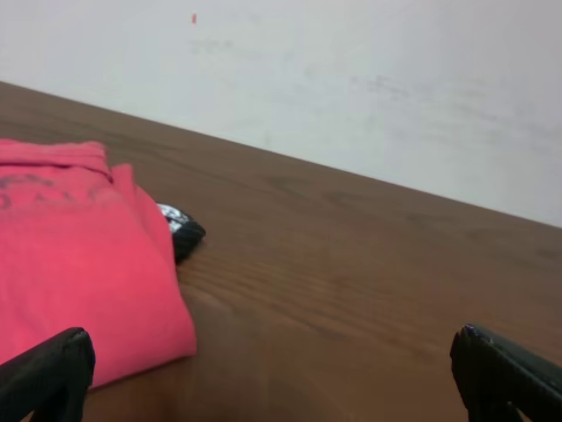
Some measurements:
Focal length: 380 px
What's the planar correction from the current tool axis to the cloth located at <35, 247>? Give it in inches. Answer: left 6.1 in / down 2.3 in
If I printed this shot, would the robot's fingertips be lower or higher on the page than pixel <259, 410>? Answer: higher
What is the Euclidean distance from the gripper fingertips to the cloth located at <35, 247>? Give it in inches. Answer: approx. 8.6 in
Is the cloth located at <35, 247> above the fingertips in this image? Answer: yes
